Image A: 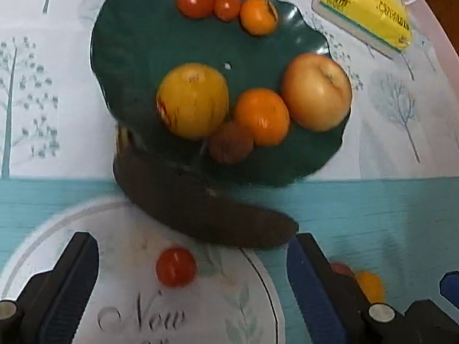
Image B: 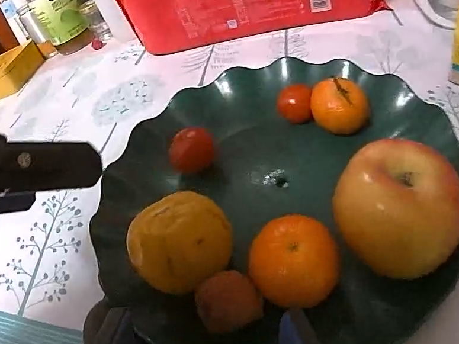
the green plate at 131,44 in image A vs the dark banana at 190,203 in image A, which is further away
the green plate

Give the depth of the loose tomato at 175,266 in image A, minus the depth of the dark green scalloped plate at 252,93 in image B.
-5.6 centimetres

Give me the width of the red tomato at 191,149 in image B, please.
3.1 centimetres

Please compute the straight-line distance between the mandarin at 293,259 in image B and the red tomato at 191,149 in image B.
11.3 centimetres

